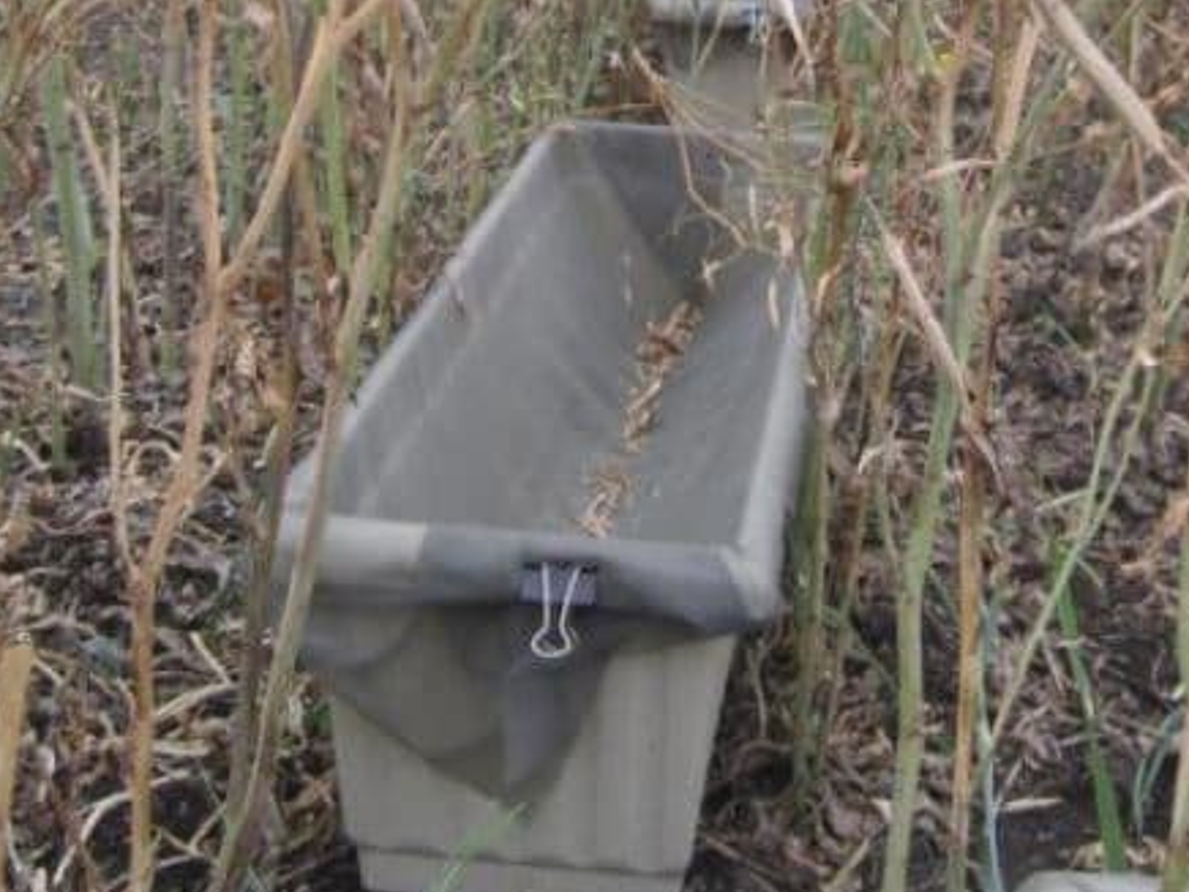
Operator: Determine the physical width of the gray fabric liner @ <533, 456>. No need to be exact. Tell me briefly.
Robot: Somewhere near 0.2m.
